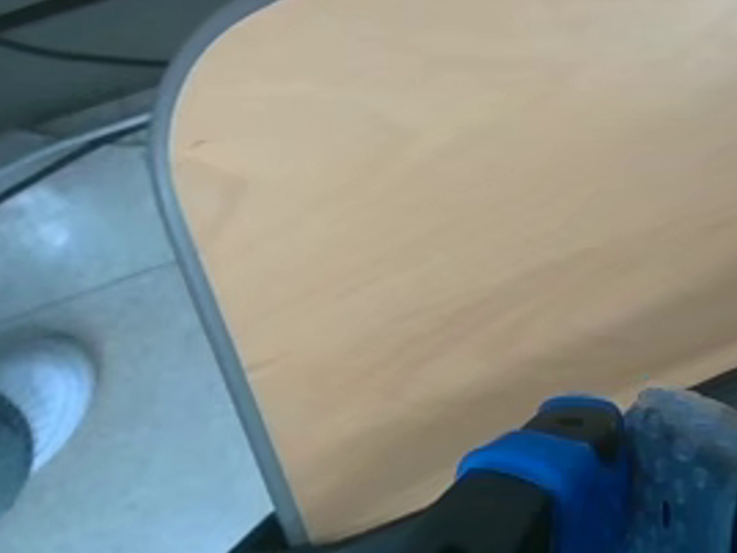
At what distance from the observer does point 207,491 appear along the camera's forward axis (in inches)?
44.03

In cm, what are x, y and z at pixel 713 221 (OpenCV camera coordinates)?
(11.6, -1.9, 35.7)

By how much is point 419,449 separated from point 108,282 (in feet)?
2.59

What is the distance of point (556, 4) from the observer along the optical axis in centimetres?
35.4

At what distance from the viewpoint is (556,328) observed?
0.36 m

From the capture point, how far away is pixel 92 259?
3.652ft

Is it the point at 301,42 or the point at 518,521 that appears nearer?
the point at 518,521

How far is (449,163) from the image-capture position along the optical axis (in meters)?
0.36

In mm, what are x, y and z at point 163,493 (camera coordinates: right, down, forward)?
(-206, 223, 1123)

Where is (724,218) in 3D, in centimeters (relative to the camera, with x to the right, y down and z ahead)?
(12.0, -2.0, 35.7)

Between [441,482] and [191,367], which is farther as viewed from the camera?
[191,367]

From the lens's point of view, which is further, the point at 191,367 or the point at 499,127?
the point at 191,367

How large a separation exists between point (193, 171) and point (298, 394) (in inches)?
3.18

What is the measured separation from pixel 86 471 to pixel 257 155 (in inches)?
32.81

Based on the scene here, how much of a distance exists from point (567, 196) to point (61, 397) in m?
0.82

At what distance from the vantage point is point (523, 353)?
367 millimetres

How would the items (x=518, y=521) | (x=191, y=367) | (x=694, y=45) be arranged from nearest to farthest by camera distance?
(x=518, y=521), (x=694, y=45), (x=191, y=367)

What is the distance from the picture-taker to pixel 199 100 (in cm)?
36.6

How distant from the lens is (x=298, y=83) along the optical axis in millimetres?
363

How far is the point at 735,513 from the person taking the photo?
0.317ft

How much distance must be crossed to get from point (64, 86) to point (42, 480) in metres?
0.45

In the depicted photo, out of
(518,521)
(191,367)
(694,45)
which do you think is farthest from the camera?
(191,367)

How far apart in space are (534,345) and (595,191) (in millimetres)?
56
